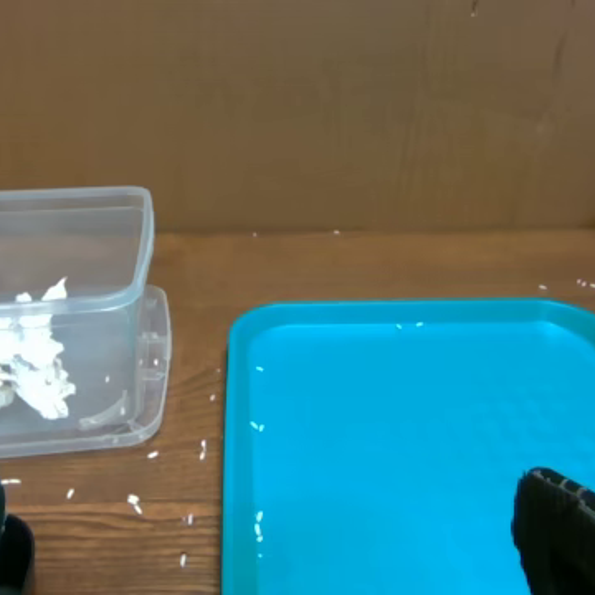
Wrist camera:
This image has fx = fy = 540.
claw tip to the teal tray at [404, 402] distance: 290mm.
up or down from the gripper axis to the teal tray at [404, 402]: Down.
